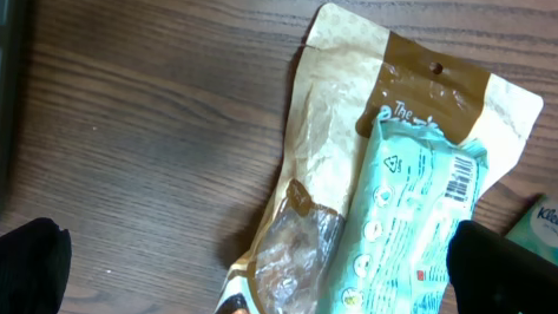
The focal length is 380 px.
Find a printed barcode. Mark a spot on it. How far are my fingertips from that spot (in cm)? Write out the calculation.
Where the fingertips would meet: at (242, 241), depth ≈ 9.5 cm
Printed barcode: at (463, 169), depth ≈ 21.4 cm
Forward = object depth - fingertip depth = 21.4 - 9.5 = 11.9 cm
Right of the fingertips ≈ 12.3 cm
Down from the fingertips ≈ 0.2 cm
Total distance = √(forward² + right² + down²) = √(11.9² + 12.3² + 0.2²) = 17.1 cm
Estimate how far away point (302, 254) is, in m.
0.216
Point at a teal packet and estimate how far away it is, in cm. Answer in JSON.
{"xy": [424, 174], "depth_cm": 20.5}
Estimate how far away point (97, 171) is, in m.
0.245
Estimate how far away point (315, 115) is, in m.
0.214
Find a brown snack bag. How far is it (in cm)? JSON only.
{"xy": [368, 73], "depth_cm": 21.4}
